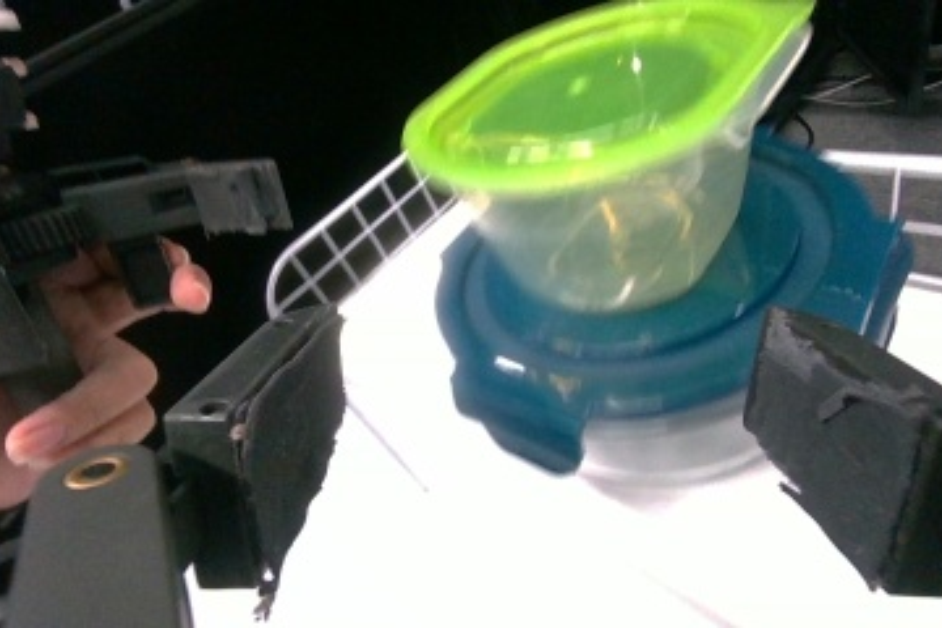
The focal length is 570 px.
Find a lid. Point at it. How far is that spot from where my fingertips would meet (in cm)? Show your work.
Where the fingertips would meet: at (533, 346), depth ≈ 11.2 cm
Lid: at (556, 370), depth ≈ 17.1 cm
Ahead = object depth - fingertip depth = 17.1 - 11.2 = 5.9 cm
Right of the fingertips ≈ 1.1 cm
Down from the fingertips ≈ 1.1 cm
Straight-line distance = √(ahead² + right² + down²) = √(5.9² + 1.1² + 1.1²) = 6.1 cm
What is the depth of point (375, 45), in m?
1.244
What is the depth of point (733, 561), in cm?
18.1
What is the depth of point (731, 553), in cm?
18.3
